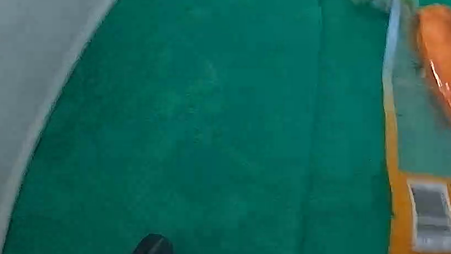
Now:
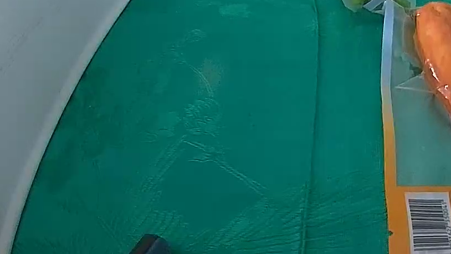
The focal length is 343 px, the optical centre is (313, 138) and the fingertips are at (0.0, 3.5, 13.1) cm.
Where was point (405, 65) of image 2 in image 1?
[408, 61]
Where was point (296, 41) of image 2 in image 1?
[299, 28]
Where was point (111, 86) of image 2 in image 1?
[112, 63]
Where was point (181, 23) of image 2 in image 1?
[184, 2]
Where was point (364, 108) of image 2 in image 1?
[367, 99]
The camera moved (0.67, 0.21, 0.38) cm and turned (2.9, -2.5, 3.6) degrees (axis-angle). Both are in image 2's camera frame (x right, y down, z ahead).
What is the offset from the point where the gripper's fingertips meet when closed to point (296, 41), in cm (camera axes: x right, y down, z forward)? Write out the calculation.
Match in image 1: (299, 28)
Lens distortion: small
Without the rotation = (299, 28) rotated by (-2.9, 2.5, -3.6) degrees = (308, 48)
Shift in x = 308 - 296 = 12 px
Pixels from centre = 308 - 313 = -5 px
Depth = (focal length * move right - pixels from centre * move ahead) / shift = (343 * 0.67 - (-5) * 0.38) / 12 = (229.81 - (-1.9)) / 12 = 231.71 / 12 = 19.3 cm
Right of the camera = (x - centre x) * depth / focal length = (296 - 313) * 19.3 / 343 = -1.0 cm
Down from the camera = (y - centre y) * depth / focal length = (41 - 138) * 19.3 / 343 = -5.5 cm
Offset = (right, down, depth) - fingertips = (-1.0, -5.5, 19.3) - (0.0, 3.5, 13.1) = (-1.0, -9.0, 6.2) cm
Would closing now pinch that exact spot? no
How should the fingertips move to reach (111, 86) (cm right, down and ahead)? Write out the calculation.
Match in image 1: (112, 63)
Lens distortion: too large to triangulate
Depth: about 16.4 cm
Right of the camera: about -11.1 cm
Down from the camera: about -2.9 cm
Offset = (right, down, depth) - fingertips = (-11.1, -2.9, 16.4) - (0.0, 3.5, 13.1) = (-11.1, -6.4, 3.3) cm
Would closing now pinch that exact spot? no
